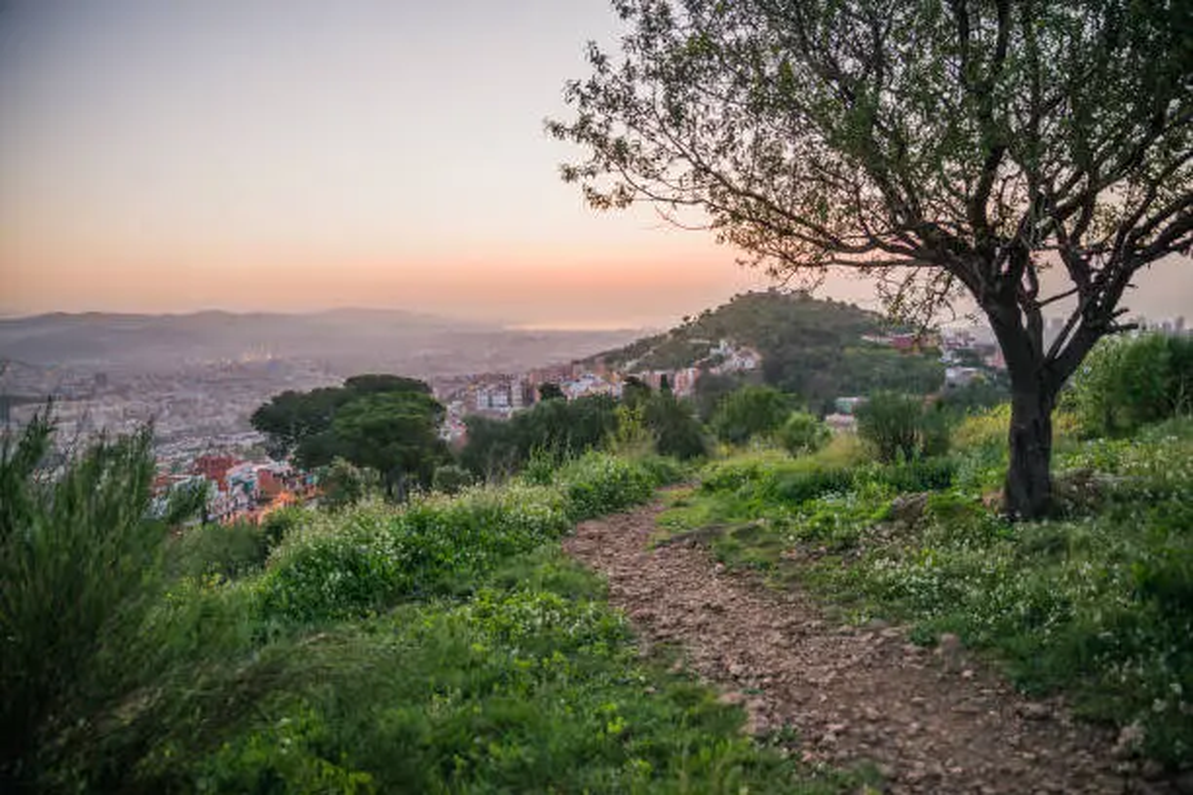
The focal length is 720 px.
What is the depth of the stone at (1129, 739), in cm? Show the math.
Endpoints: (1131, 721), (1131, 758)
Real span ≈ 20.0 cm
Span in pixels = 758 − 721 = 37 px
Distance = focal length × real span / span in pixels = 720 × 20.0 / 37 = 389.2 cm
